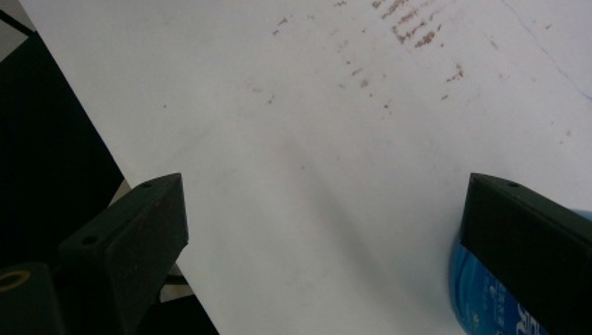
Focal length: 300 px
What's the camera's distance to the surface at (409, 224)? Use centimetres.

Around 21.1 centimetres.

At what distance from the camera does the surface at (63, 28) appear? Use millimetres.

The surface at (63, 28) sits about 238 millimetres away.

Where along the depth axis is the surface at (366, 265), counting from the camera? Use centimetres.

About 21.1 centimetres.

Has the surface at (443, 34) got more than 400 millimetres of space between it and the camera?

no

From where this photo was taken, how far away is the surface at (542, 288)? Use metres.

0.068 metres or so.

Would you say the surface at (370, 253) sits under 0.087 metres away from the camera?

no

